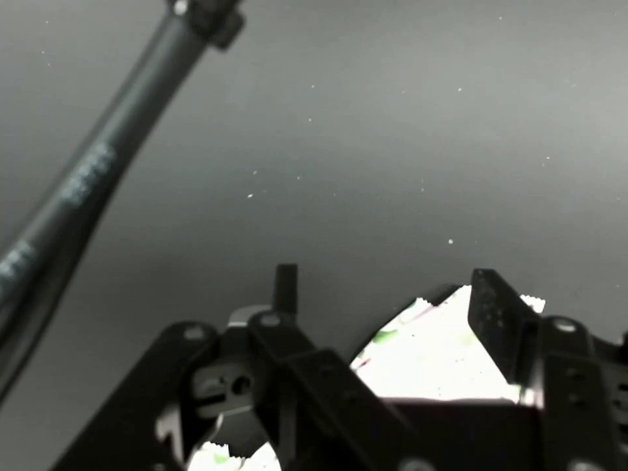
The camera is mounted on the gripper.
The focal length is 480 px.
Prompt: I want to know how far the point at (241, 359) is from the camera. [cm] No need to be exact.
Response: Seen from the camera, the point at (241, 359) lies at a depth of 11 cm.

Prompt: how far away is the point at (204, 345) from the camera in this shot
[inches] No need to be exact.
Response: The range from the camera to the point at (204, 345) is 4 in.

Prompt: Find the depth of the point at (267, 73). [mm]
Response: The range from the camera to the point at (267, 73) is 254 mm.

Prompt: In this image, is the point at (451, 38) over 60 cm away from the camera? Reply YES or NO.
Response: NO

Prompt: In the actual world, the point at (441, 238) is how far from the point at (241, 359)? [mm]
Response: The point at (441, 238) and the point at (241, 359) are 201 mm apart.

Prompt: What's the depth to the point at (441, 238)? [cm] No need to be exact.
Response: Measured from the camera, the point at (441, 238) is 29 cm away.

